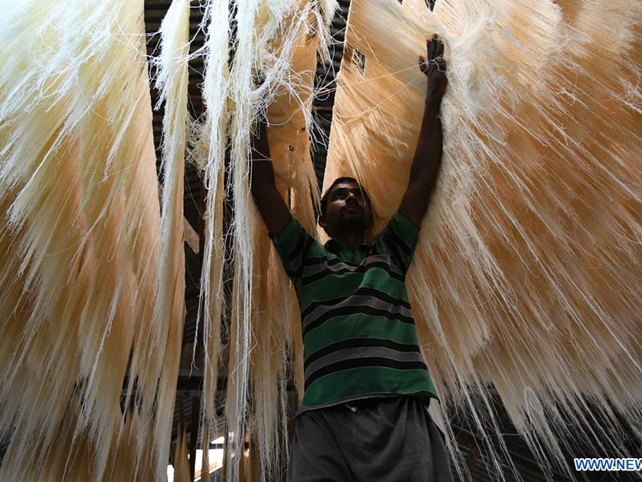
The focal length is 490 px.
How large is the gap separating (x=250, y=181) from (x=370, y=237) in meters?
0.38

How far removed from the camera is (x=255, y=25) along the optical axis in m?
0.94

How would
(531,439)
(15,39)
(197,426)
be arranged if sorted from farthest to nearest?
(197,426) → (531,439) → (15,39)

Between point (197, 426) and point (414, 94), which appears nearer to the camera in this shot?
point (414, 94)

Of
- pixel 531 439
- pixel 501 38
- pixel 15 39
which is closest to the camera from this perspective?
pixel 15 39

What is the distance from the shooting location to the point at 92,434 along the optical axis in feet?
3.48

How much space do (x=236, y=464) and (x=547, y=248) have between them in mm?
823

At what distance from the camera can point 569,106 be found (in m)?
1.01

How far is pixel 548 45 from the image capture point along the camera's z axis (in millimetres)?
1009

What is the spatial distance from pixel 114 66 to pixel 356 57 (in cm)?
57

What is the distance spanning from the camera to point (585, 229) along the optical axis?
3.50 feet

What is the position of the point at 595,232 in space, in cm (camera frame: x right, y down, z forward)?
(61, -2, 107)

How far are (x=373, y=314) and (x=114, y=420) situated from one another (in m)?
0.62

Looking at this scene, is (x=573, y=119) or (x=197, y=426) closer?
(x=573, y=119)

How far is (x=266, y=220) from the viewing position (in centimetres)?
107

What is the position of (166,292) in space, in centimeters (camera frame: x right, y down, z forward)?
(-31, 10, 97)

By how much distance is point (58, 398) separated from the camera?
39.4 inches

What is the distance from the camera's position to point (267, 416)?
3.84ft

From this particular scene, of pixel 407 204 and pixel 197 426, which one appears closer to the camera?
pixel 407 204

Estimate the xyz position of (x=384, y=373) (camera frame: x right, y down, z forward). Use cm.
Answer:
(12, 25, 92)

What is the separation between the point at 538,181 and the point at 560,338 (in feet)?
1.25

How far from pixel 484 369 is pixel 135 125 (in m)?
0.99

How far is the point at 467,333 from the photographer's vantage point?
1.18 metres
